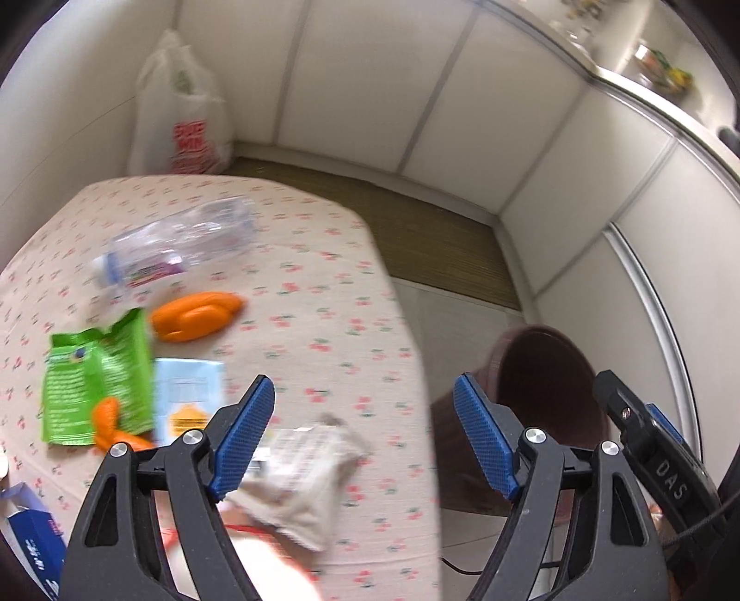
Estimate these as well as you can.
Q: I want to know how far point column 249, row 399 is from the camera. Report lengths in meters. No need to be exact.
A: I'd estimate 0.09 metres.
Q: What's the distance between the light blue carton seen at column 187, row 397 and the floral table seen at column 323, row 259, in meters? No need to be exact.
A: The distance is about 0.20 metres.
Q: distance the white plastic bag seen at column 182, row 111 and point column 323, row 535
Report lengths in meters. No need to be exact.
A: I'd say 0.80 metres.
Q: What distance is the light blue carton seen at column 187, row 397 from the camera at, in meters? No need to be exact.
A: 0.15 metres, roughly.
Q: distance camera point column 165, row 512
Report lengths in meters. No need to be exact.
A: Roughly 0.13 metres from the viewpoint.
Q: The floral table seen at column 323, row 259 is how far from the camera, in meters? No need to be exact.
A: The camera is 0.31 metres from the floral table seen at column 323, row 259.
Q: How far is the white plastic bag seen at column 182, row 111 from me, looking through this camera, in meters? No need to be exact.
A: Estimated at 0.45 metres.
Q: Distance of the crumpled beige wrapper seen at column 305, row 467 from the lens, in meters? No need to be exact.
A: Close to 0.16 metres.
